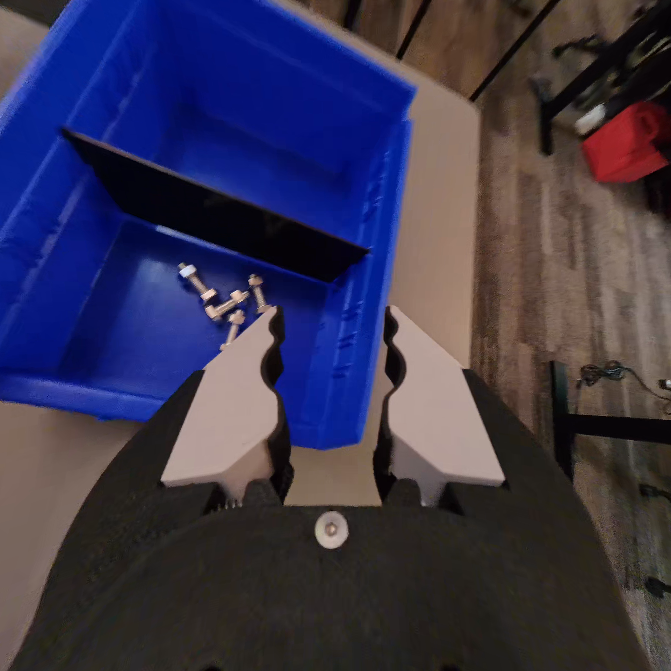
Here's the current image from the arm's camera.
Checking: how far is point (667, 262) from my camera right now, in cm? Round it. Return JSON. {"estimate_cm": 191}
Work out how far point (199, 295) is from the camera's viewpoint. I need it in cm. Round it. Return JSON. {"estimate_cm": 24}
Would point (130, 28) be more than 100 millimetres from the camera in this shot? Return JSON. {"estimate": true}
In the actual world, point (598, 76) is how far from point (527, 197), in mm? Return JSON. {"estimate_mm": 729}
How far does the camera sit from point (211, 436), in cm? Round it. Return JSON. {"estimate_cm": 7}
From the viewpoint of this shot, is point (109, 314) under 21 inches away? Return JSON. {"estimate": true}
